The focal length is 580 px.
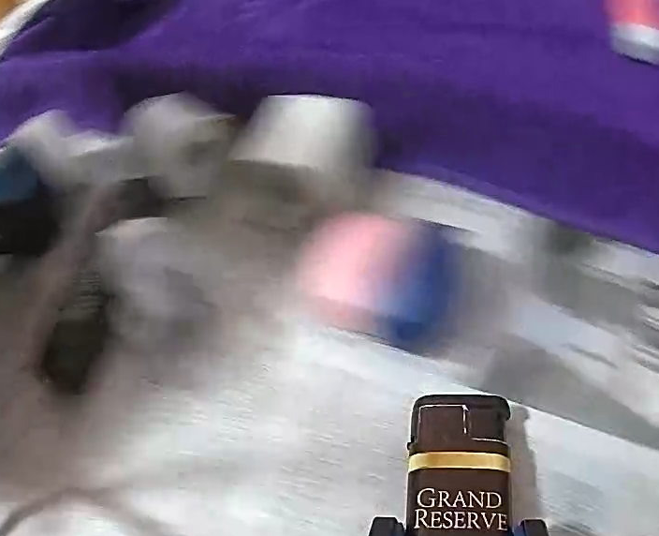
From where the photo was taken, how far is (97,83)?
0.219 metres

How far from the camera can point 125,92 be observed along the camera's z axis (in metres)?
0.214

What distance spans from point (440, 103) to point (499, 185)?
0.031 meters

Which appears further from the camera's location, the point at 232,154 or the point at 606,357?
the point at 232,154

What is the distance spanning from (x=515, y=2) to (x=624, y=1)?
0.050 metres

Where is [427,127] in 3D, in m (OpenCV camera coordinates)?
(0.027, -0.042, 0.168)

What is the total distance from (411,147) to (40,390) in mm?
137

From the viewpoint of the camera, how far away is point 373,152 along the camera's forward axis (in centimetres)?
18.6

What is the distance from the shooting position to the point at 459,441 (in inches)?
4.60

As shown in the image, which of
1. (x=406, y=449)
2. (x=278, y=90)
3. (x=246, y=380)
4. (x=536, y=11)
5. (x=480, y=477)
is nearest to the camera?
(x=480, y=477)

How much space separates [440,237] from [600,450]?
0.221ft

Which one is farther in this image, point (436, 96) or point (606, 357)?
point (436, 96)

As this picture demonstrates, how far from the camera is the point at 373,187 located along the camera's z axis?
186 mm

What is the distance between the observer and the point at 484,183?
0.560 feet

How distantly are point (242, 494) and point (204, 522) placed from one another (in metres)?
0.012

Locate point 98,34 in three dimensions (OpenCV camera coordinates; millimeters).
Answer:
(-131, -132, 283)

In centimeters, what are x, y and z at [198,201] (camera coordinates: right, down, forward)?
(-4.6, -2.4, 20.0)

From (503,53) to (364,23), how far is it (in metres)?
0.065

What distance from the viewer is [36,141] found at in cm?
19.4

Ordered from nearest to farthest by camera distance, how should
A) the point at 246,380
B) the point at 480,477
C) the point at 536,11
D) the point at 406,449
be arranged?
1. the point at 480,477
2. the point at 406,449
3. the point at 246,380
4. the point at 536,11

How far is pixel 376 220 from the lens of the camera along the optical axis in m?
0.155

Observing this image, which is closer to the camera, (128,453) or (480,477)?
(480,477)

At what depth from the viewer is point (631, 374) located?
5.15 inches
